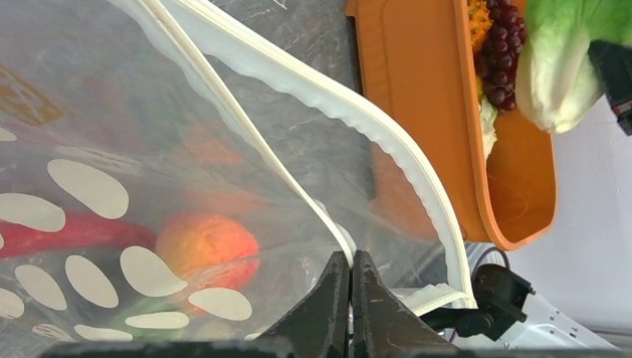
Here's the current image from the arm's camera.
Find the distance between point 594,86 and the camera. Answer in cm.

40.9 centimeters.

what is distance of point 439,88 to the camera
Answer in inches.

18.1 inches.

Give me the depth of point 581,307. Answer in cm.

77.3 centimeters.

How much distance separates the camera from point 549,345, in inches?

19.1 inches.

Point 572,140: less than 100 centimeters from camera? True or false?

True.

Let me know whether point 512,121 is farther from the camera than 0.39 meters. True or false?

True.

